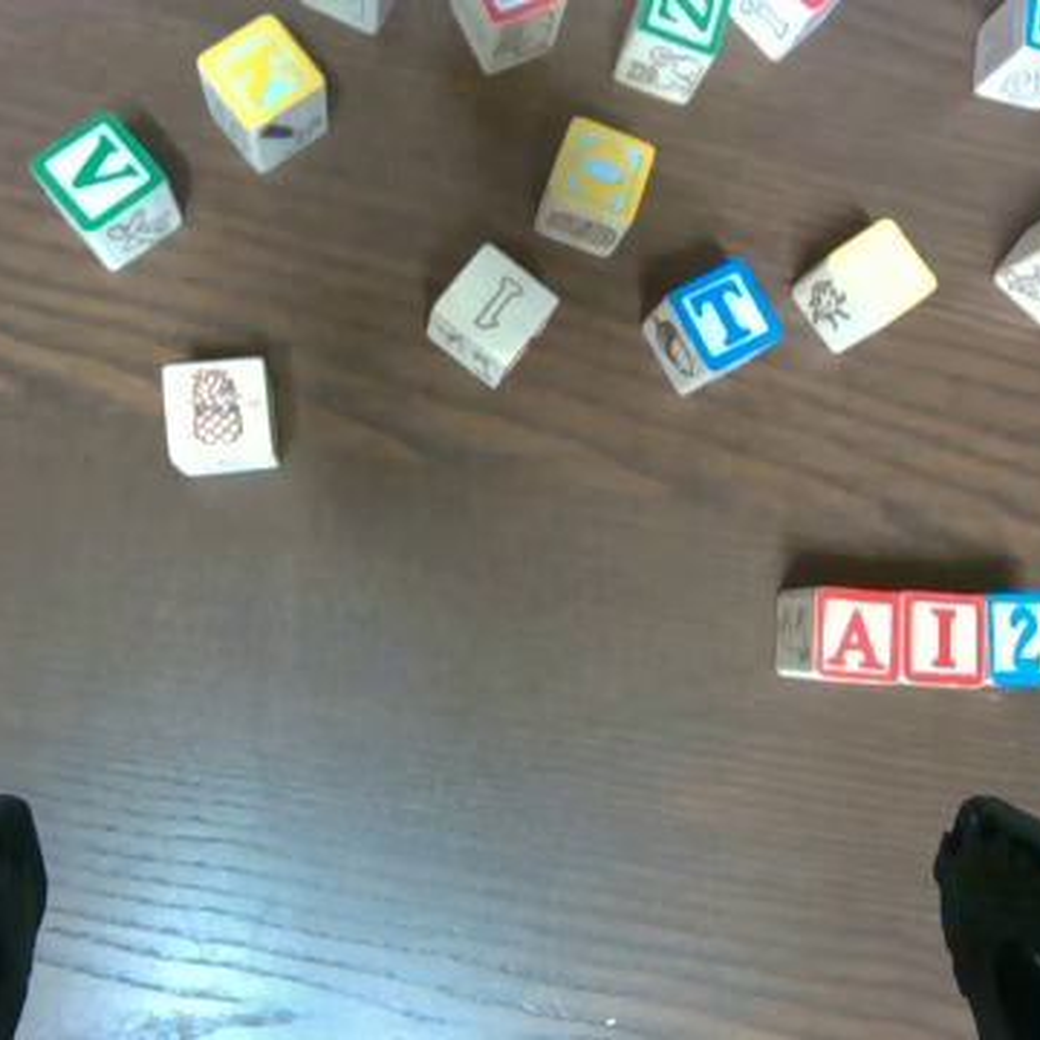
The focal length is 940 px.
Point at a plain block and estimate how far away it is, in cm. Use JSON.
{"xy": [871, 278], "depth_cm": 31.6}
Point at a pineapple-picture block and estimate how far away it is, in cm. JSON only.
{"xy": [218, 391], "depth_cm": 28.3}
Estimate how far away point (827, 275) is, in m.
0.320
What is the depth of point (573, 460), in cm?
32.6
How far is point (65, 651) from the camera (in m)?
0.297
